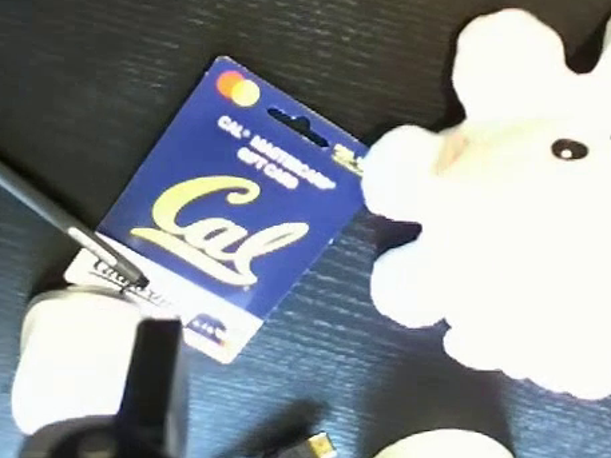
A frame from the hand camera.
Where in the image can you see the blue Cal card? (234, 204)
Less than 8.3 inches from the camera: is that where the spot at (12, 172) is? no
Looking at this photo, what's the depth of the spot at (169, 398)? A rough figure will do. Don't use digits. five inches
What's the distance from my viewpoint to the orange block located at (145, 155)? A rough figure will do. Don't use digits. not found
